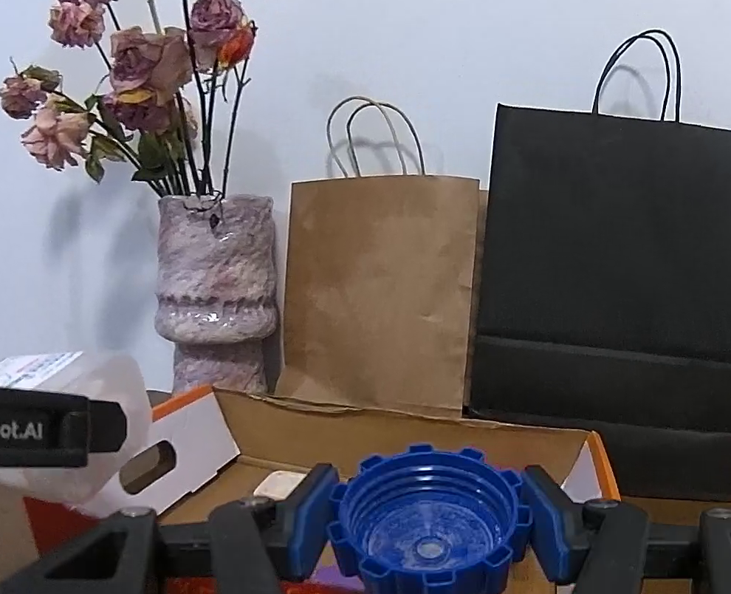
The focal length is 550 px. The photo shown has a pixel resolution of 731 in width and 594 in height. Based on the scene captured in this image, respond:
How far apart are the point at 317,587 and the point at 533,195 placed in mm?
346

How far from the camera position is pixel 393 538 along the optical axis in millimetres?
121

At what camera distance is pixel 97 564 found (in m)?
0.076

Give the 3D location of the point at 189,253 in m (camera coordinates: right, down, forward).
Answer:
(-0.172, -0.044, 0.518)

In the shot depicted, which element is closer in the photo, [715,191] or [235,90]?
[715,191]

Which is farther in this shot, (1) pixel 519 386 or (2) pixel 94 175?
(2) pixel 94 175

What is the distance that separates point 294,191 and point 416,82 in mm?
175

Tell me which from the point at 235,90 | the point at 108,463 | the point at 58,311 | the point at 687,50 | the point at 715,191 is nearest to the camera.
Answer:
the point at 108,463

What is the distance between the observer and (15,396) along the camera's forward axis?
0.123 meters

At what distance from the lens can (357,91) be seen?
58.0 centimetres

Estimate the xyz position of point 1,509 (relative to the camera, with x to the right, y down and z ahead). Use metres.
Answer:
(-0.298, 0.158, 0.344)

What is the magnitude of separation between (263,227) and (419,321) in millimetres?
185

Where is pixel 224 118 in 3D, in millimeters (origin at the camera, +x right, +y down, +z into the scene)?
(-174, -218, 632)

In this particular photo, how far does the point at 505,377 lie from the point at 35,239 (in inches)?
29.46

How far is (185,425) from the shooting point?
41.9cm

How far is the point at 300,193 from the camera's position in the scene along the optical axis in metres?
0.578

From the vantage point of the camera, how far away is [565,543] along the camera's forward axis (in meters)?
0.089

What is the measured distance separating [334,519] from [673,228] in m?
0.389

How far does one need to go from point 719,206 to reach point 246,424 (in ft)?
1.448

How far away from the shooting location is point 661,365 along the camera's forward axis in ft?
1.313

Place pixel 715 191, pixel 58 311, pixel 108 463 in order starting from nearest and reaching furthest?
pixel 108 463 → pixel 715 191 → pixel 58 311

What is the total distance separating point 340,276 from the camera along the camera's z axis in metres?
0.543
